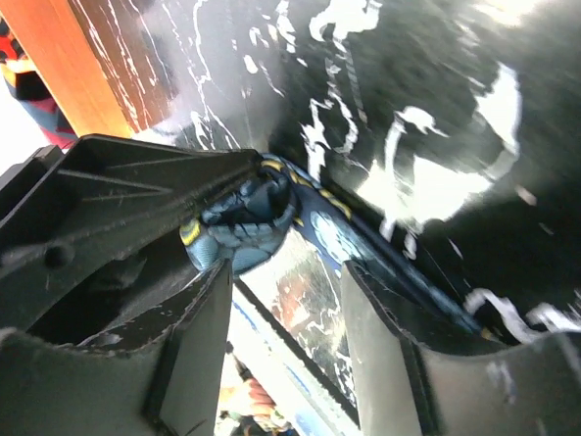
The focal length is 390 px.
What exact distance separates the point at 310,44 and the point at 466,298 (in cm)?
8.6

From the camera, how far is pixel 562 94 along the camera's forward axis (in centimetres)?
6.2

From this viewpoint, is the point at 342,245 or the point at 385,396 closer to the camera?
the point at 385,396

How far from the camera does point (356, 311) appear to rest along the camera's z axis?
0.379 feet

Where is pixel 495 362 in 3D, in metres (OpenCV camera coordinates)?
(0.023, 0.016, 0.043)

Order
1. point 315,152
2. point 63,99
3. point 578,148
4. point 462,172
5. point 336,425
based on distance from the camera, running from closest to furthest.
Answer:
point 578,148 < point 462,172 < point 315,152 < point 63,99 < point 336,425

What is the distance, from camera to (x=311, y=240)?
17.8 cm

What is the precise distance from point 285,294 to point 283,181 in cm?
14.2

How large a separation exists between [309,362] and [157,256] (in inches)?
8.53

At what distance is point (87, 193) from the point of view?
0.158 metres

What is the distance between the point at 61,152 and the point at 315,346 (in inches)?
8.42

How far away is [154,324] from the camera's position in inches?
3.32

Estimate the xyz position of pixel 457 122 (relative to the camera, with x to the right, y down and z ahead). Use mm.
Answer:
(36, -20, 82)

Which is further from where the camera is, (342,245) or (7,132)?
(7,132)

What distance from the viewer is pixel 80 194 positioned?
0.159 meters

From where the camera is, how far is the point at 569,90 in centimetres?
6.1

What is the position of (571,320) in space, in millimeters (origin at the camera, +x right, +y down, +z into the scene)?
(64, 23, 87)

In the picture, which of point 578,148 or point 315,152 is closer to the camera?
point 578,148

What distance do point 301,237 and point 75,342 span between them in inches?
4.15

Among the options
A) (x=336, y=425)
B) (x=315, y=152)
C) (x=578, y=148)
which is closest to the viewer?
(x=578, y=148)

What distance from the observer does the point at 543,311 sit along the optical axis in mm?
92

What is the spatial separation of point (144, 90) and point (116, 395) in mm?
262

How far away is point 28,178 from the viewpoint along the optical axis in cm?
15.7
